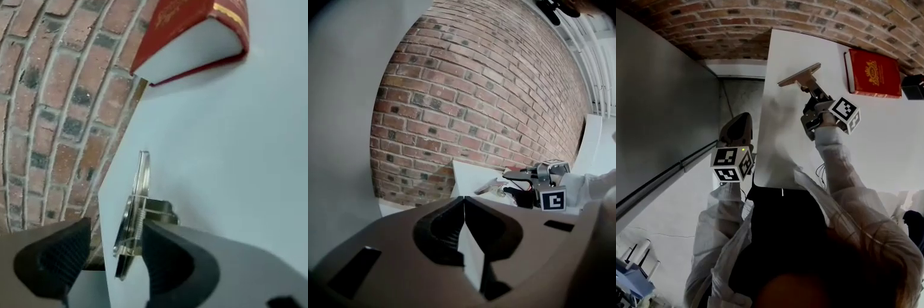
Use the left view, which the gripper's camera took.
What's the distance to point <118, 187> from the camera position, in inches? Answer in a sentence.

The camera is separated from point <118, 187> by 8.9 in.

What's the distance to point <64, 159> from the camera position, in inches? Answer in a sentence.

The camera is separated from point <64, 159> by 9.7 in.

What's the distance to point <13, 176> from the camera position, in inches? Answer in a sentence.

The camera is separated from point <13, 176> by 7.7 in.

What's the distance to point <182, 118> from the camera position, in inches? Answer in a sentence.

The camera is separated from point <182, 118> by 5.8 in.

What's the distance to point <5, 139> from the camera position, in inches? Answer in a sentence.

The camera is separated from point <5, 139> by 6.5 in.

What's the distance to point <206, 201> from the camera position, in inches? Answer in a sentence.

The camera is separated from point <206, 201> by 3.8 in.

